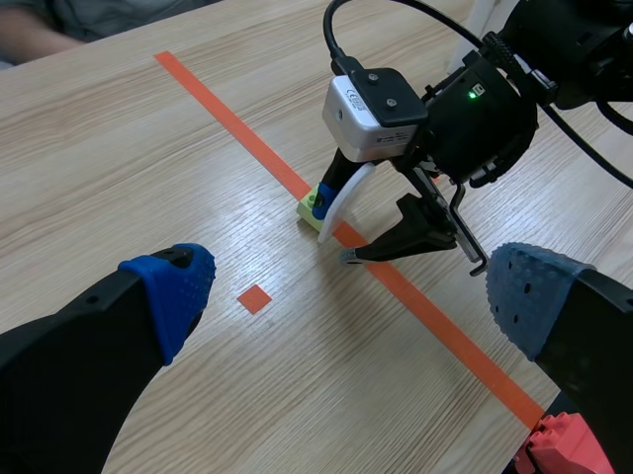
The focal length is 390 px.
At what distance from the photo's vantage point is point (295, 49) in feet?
1.585

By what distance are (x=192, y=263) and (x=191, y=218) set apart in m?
0.253

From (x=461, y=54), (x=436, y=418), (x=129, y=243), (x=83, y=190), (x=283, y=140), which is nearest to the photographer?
(x=436, y=418)

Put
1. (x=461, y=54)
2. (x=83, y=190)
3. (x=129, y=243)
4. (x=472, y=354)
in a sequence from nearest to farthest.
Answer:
1. (x=472, y=354)
2. (x=129, y=243)
3. (x=83, y=190)
4. (x=461, y=54)

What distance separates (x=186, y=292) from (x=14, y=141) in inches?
15.26

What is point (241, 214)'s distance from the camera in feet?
1.147

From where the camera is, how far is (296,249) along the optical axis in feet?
1.104

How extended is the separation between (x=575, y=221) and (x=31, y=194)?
0.511m

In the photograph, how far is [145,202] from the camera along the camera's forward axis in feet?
1.139

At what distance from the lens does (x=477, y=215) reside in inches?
14.73

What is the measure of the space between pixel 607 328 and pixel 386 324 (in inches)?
9.38

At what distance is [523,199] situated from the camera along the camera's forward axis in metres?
0.390

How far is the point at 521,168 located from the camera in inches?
16.26

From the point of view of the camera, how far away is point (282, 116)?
42.0cm

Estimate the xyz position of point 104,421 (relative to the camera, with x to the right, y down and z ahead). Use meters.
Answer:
(-0.043, 0.035, 0.077)

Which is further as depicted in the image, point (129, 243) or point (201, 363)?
point (129, 243)

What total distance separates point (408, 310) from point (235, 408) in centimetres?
15.2

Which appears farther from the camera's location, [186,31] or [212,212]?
[186,31]

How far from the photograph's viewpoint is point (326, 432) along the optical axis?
0.265m

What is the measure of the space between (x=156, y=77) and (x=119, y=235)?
21.0cm

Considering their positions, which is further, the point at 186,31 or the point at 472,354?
the point at 186,31

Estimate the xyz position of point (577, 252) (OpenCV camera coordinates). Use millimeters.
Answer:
(243, 6, 363)

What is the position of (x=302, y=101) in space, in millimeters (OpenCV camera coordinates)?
(-20, -162, 435)
